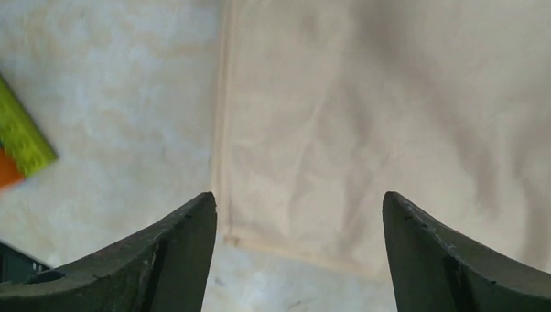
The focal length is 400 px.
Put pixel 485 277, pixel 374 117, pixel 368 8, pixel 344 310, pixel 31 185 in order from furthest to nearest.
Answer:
pixel 31 185 > pixel 344 310 > pixel 374 117 > pixel 368 8 > pixel 485 277

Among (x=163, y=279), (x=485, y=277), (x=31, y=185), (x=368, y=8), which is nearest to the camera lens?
(x=485, y=277)

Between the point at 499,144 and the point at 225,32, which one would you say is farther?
the point at 225,32

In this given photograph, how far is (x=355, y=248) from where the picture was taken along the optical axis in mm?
288

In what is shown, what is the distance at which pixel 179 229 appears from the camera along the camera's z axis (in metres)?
0.107

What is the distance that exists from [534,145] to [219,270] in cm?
25.1

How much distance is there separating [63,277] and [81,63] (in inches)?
10.75

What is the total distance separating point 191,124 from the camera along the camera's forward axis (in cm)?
29.6

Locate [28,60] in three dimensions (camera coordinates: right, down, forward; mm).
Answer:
(-192, -75, 322)

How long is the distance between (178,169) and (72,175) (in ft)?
0.339

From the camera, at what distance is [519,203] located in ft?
0.786

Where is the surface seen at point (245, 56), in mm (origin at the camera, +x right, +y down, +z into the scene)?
(-19, -66, 264)

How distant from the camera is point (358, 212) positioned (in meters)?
0.277

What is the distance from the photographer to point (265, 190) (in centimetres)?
29.5

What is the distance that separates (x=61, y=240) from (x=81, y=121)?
125 millimetres

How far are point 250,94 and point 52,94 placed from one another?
0.168m

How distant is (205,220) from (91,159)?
0.242 meters

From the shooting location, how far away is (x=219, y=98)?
0.281m

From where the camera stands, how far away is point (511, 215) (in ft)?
0.800

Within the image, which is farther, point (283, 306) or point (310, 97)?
point (283, 306)

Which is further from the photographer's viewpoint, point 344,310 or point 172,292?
point 344,310

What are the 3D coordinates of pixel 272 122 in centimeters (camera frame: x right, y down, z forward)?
(-0.2, -2.3, 27.4)

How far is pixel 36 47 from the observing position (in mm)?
316
